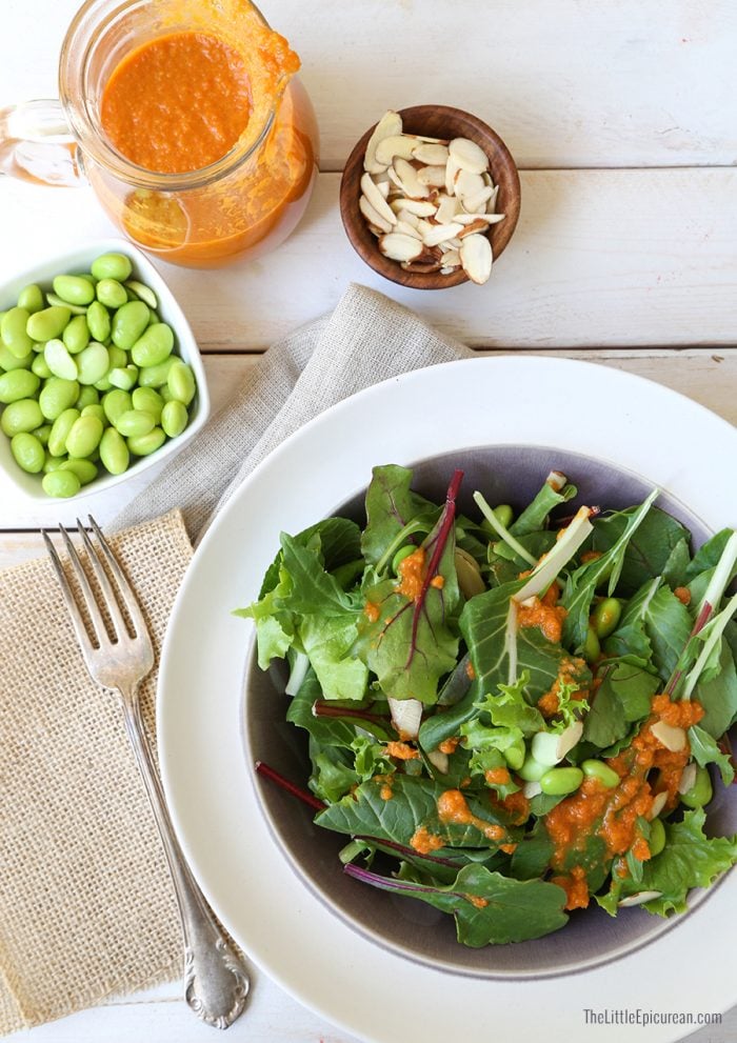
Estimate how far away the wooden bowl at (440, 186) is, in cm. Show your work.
Endpoints: (430, 105), (430, 290)
Real span ≈ 6.9 cm
Span in pixels = 290 - 105 = 185 px
Focal length ≈ 1610 px
Distance from the camera = focal length * real span / span in pixels = 1610 * 6.9 / 185 = 60.0 cm
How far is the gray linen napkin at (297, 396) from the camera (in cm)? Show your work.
Endpoints: (114, 529), (420, 319)
Real span ≈ 14.1 cm
Span in pixels = sqrt((420 - 114)^2 + (529 - 319)^2) = 371 px
Distance from the camera = focal length * real span / span in pixels = 1610 * 14.1 / 371 = 61.2 cm
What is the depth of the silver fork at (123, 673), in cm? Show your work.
Endpoints: (78, 521), (232, 1024)
Real span ≈ 19.6 cm
Span in pixels = sqrt((232 - 78)^2 + (1024 - 521)^2) = 526 px
Distance from the camera = focal length * real span / span in pixels = 1610 * 19.6 / 526 = 60.0 cm
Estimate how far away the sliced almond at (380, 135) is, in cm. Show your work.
Endpoints: (397, 113), (365, 170)
Real span ≈ 2.4 cm
Span in pixels = sqrt((397 - 365)^2 + (170 - 113)^2) = 65 px
Distance from the camera = focal length * real span / span in pixels = 1610 * 2.4 / 65 = 59.4 cm
